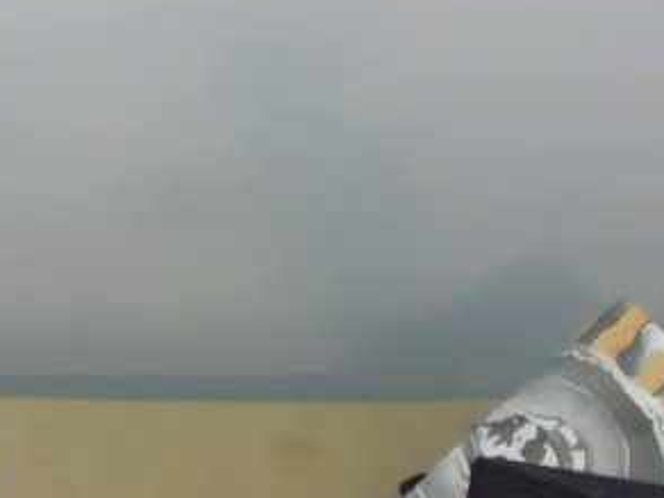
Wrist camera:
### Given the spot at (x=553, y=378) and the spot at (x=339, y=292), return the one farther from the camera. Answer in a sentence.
Looking at the spot at (x=553, y=378) and the spot at (x=339, y=292), the one further back is the spot at (x=339, y=292).

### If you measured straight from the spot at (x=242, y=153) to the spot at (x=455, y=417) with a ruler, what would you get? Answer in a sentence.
Between the spot at (x=242, y=153) and the spot at (x=455, y=417), the distance is 24.4 centimetres.

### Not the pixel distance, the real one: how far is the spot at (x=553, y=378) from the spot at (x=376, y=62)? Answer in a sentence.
The straight-line distance between the spot at (x=553, y=378) and the spot at (x=376, y=62) is 22.3 centimetres.

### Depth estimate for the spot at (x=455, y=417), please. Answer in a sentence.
The estimated depth of the spot at (x=455, y=417) from the camera is 56.1 centimetres.

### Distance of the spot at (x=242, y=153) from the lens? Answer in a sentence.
The spot at (x=242, y=153) sits 50.8 centimetres from the camera.

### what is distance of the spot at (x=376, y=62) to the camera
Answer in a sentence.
The distance from the camera to the spot at (x=376, y=62) is 47.8 centimetres.

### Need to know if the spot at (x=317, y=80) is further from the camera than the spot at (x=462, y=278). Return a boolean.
false

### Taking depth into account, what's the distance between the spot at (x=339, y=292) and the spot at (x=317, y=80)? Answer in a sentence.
From the spot at (x=339, y=292) to the spot at (x=317, y=80) it is 17.3 centimetres.

